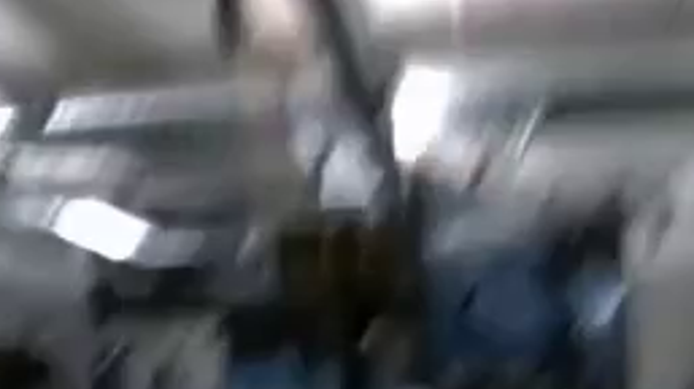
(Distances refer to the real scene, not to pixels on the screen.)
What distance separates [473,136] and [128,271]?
168.7cm

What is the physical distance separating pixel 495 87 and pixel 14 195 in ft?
7.484

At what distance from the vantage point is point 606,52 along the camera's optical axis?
387.6cm

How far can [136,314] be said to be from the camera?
3.961 m

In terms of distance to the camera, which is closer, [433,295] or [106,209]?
[433,295]

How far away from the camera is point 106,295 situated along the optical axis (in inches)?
158.48

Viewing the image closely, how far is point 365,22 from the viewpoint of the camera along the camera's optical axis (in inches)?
142.63

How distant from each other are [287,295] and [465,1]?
4.591 feet

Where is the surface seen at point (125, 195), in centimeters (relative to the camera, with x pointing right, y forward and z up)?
(-105.2, 408.4, -0.9)

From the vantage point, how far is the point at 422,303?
3.706 meters

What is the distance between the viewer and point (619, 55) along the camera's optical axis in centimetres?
386.0

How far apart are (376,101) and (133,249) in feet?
4.325

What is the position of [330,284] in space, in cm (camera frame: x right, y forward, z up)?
(-7.7, 374.4, -39.2)

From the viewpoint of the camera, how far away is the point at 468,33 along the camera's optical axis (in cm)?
370.6

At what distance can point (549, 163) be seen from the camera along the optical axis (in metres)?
3.830

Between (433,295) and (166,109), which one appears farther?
(166,109)

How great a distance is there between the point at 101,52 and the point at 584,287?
2.280 metres

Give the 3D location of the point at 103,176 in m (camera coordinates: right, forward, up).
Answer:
(-1.162, 4.111, 0.081)

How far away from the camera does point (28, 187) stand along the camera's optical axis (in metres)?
4.130

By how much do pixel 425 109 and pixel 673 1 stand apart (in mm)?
1047
